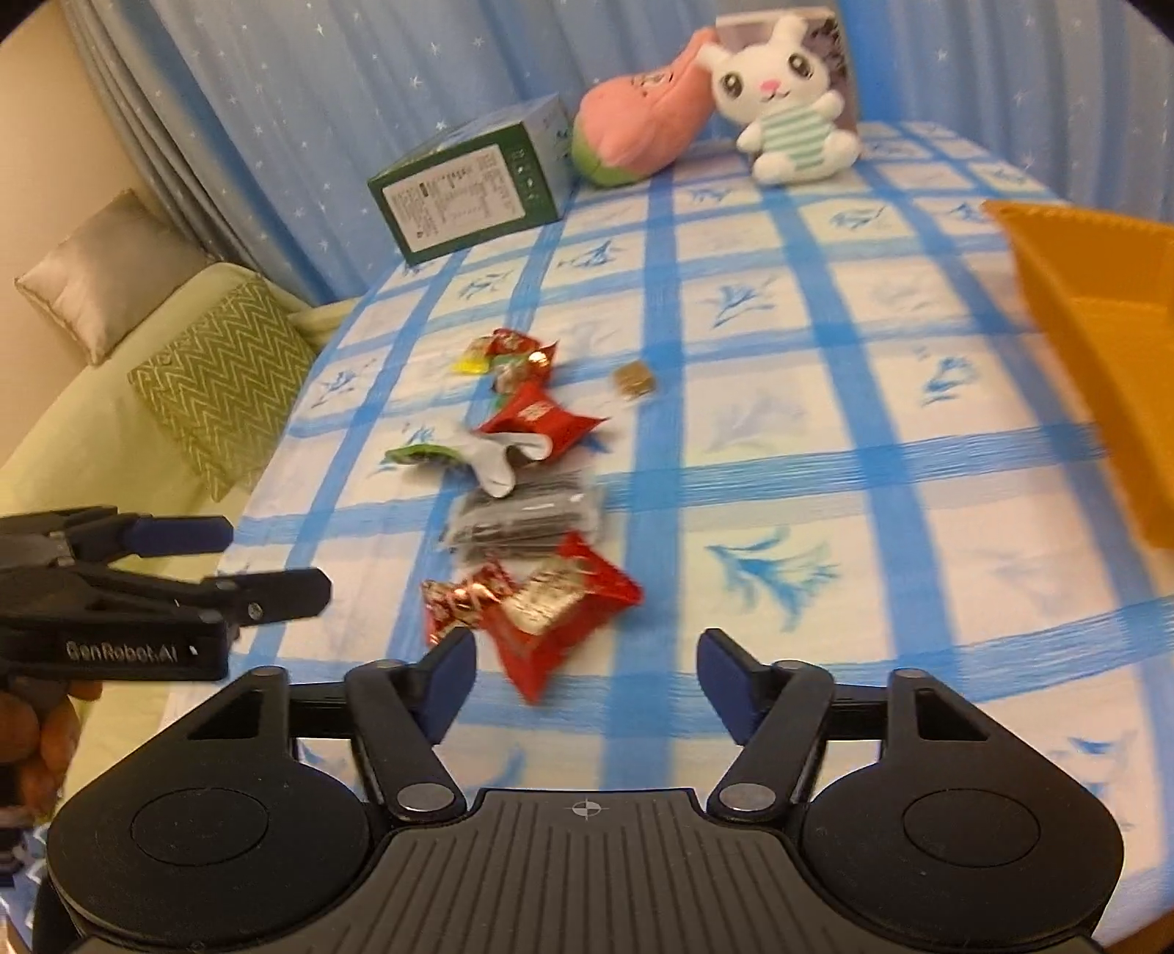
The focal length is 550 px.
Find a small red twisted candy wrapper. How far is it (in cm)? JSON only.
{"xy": [577, 591], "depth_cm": 22.0}
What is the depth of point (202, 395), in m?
0.95
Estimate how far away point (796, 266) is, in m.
0.37
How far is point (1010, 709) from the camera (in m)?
0.15
